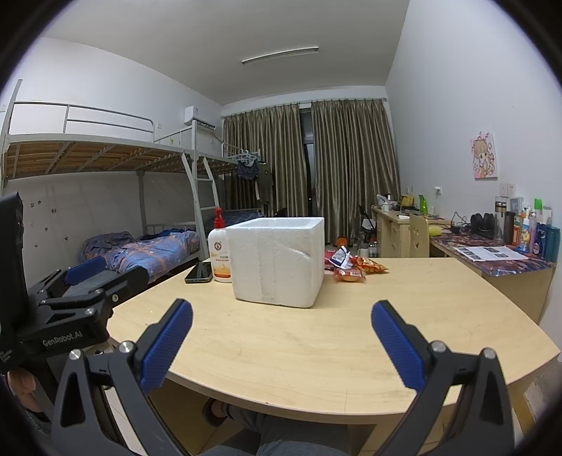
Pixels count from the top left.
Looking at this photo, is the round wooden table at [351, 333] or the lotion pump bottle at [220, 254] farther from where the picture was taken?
the lotion pump bottle
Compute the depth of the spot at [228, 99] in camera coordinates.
3.69 meters
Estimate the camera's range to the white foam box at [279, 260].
0.40 meters
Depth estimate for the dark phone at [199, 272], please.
0.61 meters
